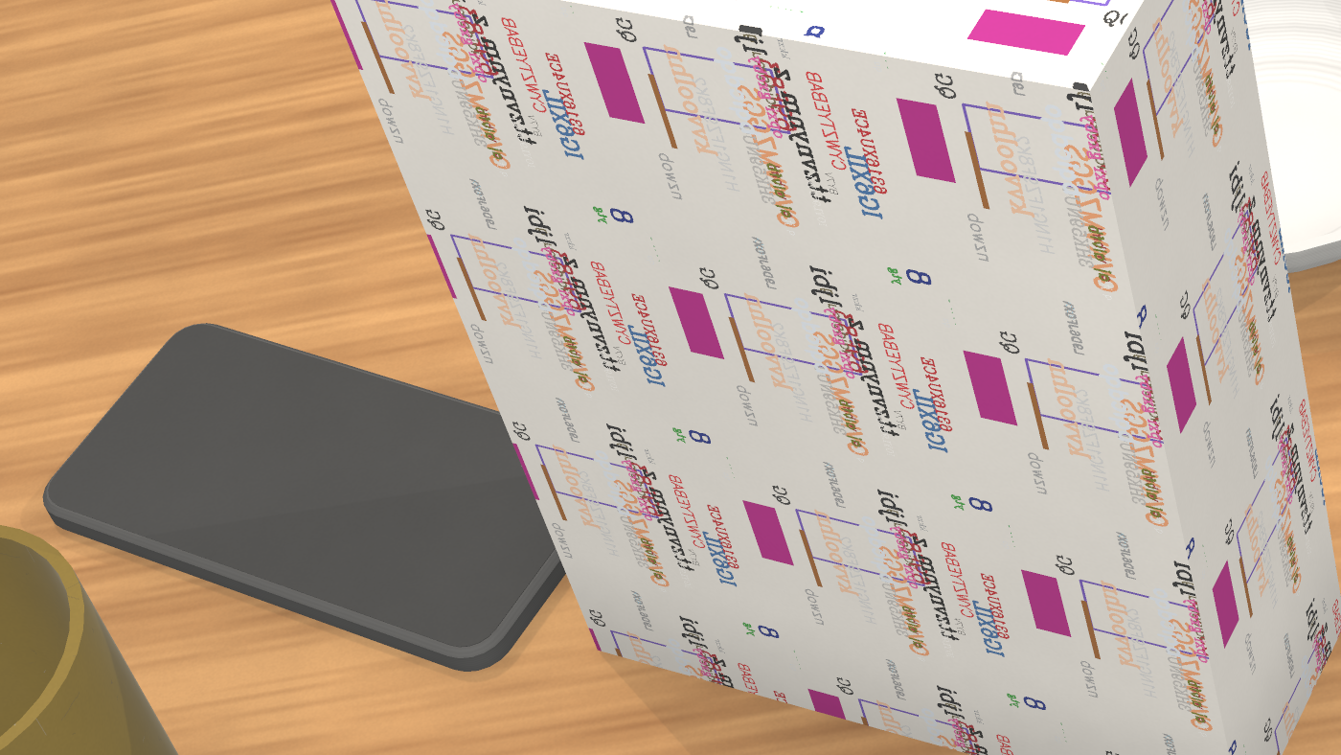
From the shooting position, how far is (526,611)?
0.786 metres

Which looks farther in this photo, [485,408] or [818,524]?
[485,408]

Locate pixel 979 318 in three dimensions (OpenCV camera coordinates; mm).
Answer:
(56, -11, 618)

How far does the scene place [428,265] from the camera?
2.898 feet

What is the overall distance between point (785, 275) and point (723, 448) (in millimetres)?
65

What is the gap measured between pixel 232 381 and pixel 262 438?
0.078ft

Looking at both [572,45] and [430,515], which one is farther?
[430,515]

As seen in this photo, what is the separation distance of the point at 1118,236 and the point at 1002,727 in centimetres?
16.8

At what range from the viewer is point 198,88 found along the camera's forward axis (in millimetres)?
957

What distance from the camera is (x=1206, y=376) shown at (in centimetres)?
63.1

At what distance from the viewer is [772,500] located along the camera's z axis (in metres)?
0.697

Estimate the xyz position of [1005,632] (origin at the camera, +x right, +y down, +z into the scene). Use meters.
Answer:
(0.067, 0.051, 0.691)

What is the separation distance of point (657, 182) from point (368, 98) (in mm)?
314

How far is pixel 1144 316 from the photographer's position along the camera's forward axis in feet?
1.964

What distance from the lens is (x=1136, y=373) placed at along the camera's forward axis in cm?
60.8

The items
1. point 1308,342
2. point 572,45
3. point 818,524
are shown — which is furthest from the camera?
point 1308,342

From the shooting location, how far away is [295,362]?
2.816 ft

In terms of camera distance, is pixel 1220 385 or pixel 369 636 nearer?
pixel 1220 385

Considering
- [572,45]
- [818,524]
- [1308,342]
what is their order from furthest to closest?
[1308,342] > [818,524] > [572,45]

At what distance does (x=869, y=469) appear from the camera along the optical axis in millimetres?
671

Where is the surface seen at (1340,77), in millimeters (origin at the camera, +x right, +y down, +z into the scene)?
(164, -74, 841)

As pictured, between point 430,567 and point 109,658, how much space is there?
0.384ft

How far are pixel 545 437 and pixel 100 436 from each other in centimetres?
17.9
